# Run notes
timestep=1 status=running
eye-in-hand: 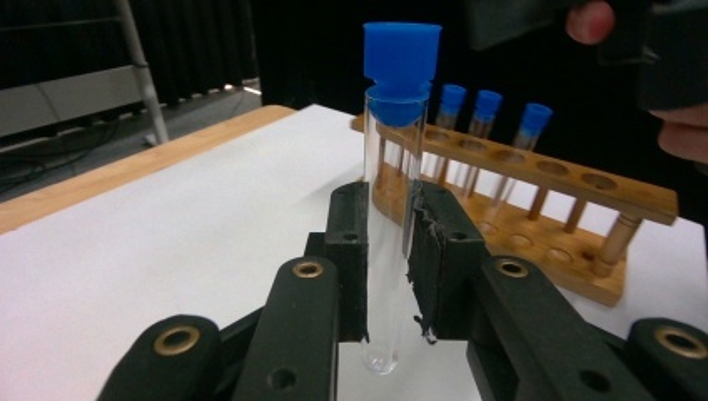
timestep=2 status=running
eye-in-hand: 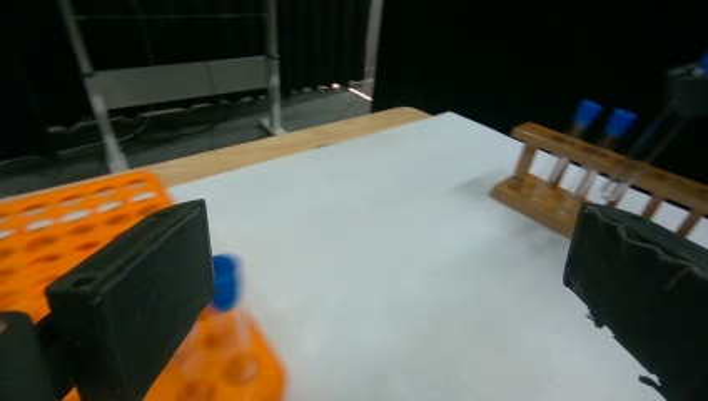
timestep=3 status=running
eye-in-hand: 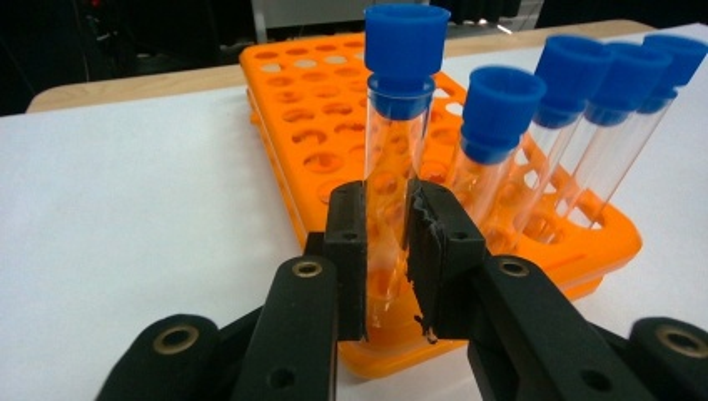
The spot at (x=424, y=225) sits 83 mm from the camera.
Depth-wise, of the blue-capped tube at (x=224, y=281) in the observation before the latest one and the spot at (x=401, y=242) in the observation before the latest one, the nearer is the blue-capped tube at (x=224, y=281) in the observation before the latest one.
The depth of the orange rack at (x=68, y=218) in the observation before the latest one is 263 mm.
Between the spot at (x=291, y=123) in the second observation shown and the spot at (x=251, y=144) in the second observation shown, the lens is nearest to the spot at (x=251, y=144) in the second observation shown.
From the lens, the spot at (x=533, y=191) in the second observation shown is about 405 mm away.
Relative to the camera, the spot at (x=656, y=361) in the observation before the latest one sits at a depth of 65 mm.
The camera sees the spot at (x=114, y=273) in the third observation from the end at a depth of 281 mm.
